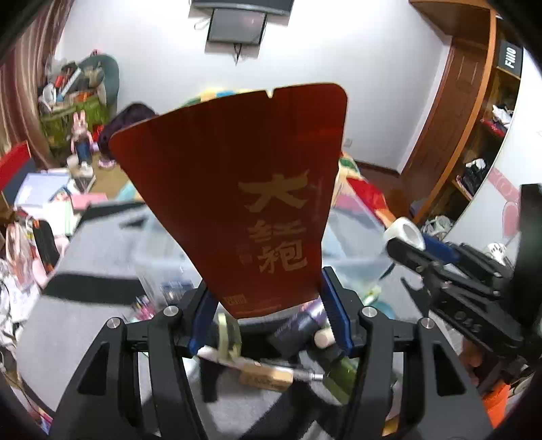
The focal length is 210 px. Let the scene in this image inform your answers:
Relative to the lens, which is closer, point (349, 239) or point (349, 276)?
point (349, 276)

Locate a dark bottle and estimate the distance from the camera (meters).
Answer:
(298,328), 0.159 meters

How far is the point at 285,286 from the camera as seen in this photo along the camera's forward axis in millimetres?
101

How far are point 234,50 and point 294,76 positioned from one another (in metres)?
0.53

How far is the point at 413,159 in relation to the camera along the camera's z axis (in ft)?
6.36

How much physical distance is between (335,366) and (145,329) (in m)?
0.16

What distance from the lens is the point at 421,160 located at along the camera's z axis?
5.932 feet

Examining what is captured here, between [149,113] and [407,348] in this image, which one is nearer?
[407,348]

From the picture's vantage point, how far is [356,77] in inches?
56.14

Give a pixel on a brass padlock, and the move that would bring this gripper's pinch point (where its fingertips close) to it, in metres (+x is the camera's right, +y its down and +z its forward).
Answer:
[266,377], offset (-0.004, 0.086, -0.006)

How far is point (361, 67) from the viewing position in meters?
1.35

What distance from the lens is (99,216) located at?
23.7 cm

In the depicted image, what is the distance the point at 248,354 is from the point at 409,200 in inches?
90.22

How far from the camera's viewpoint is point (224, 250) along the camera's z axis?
7.8 centimetres

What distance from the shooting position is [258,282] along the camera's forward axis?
9.4 centimetres

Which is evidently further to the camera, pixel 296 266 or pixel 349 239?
pixel 349 239

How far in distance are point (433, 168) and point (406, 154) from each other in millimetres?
467

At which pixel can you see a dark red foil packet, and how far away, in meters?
[237,190], 0.061 meters

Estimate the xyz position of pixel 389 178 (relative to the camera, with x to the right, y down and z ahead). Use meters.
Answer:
(1.400, -0.470, 2.155)

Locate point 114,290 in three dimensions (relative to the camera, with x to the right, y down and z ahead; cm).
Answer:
(-16.6, 7.7, 16.5)

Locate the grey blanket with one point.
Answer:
(85, 305)
